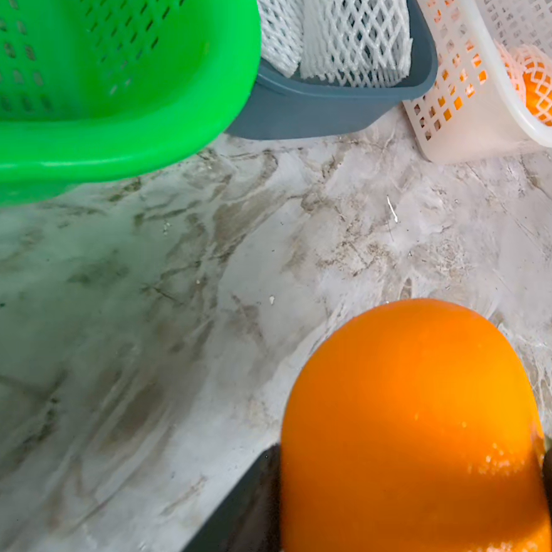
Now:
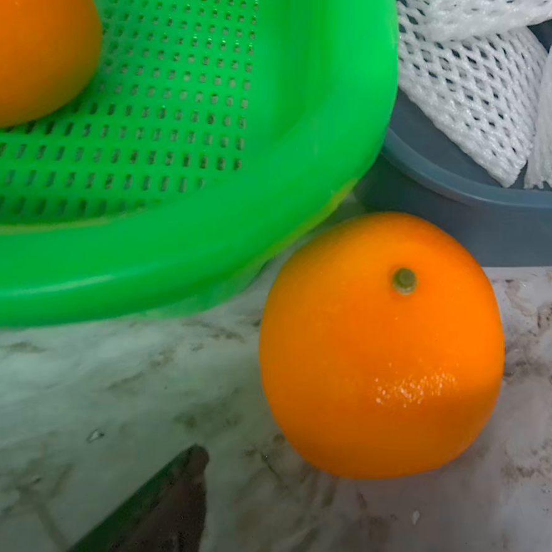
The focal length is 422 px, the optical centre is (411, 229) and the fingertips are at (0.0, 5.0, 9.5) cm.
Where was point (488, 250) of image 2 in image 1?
[285, 127]
